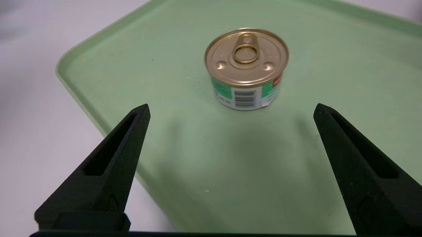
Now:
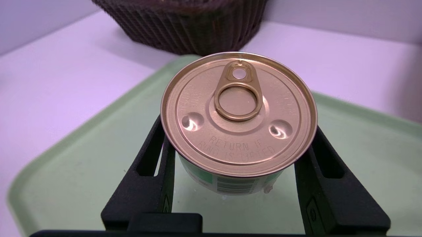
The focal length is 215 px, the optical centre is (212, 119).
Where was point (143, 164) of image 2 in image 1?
on the gripper
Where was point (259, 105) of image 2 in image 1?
moved
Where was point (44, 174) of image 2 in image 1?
[82, 60]
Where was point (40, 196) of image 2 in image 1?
[82, 75]
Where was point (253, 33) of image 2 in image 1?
out of view
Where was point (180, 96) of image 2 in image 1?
moved
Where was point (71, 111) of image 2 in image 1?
[102, 16]
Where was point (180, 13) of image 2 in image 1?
out of view
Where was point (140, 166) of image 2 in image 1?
on the gripper
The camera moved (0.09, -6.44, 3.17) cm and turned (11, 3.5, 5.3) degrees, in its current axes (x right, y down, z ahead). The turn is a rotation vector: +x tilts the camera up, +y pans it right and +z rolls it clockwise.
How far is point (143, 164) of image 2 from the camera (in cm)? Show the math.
In image 1: it moves with the camera, so can't triangulate
Estimated depth ≈ 9.2 cm
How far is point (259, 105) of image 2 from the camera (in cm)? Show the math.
In image 1: it moved, so can't triangulate
Estimated depth ≈ 9.4 cm
